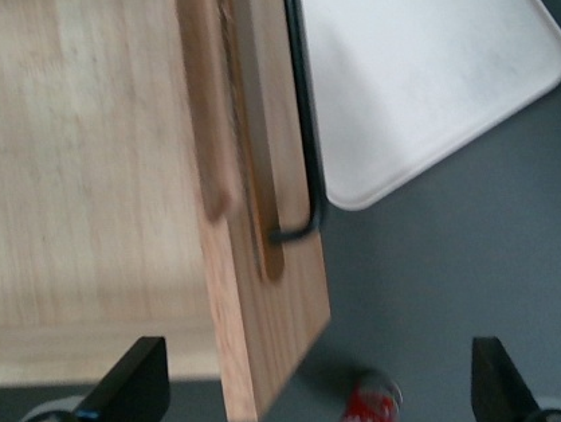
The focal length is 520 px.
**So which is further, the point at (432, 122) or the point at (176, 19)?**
The point at (432, 122)

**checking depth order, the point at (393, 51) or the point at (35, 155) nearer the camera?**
The point at (35, 155)

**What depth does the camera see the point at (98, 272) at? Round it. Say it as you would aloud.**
Thirty-seven centimetres

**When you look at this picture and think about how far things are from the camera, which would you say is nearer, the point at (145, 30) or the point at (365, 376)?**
The point at (145, 30)

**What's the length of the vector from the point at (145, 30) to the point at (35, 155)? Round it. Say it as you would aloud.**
Twelve centimetres

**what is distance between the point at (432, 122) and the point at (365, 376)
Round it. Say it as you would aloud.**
Twenty-seven centimetres

